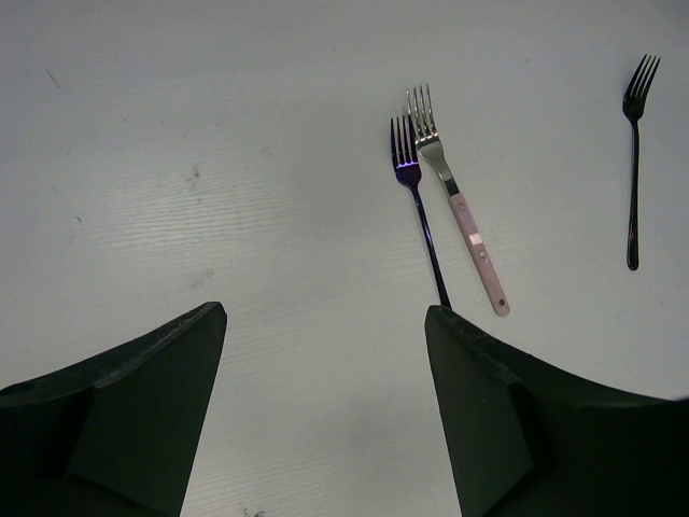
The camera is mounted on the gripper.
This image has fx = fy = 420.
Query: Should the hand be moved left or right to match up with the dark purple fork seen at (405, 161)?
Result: Right
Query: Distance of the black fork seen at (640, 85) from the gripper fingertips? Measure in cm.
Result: About 44.9 cm
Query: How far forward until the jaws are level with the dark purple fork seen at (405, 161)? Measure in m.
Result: About 0.222 m
